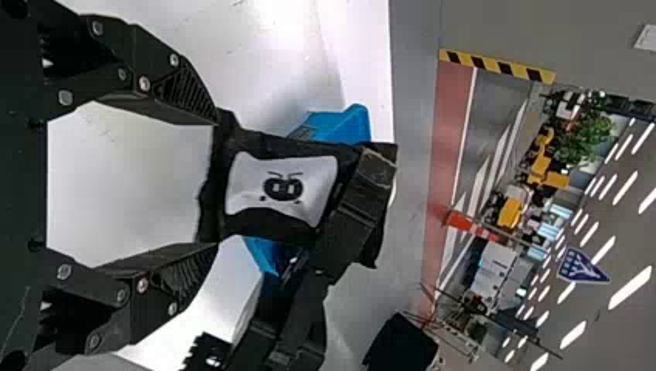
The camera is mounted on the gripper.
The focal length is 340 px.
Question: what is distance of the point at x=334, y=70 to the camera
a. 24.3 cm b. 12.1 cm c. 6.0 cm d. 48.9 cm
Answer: d. 48.9 cm

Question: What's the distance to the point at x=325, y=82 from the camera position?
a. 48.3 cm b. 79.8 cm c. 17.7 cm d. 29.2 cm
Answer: a. 48.3 cm

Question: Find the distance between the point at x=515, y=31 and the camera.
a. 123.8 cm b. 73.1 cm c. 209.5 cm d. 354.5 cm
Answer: c. 209.5 cm

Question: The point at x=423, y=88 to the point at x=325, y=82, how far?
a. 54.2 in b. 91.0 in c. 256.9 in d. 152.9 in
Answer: b. 91.0 in

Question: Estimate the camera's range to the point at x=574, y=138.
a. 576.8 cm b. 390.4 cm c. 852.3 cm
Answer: c. 852.3 cm

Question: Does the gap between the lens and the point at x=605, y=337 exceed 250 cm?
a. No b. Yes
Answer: b. Yes

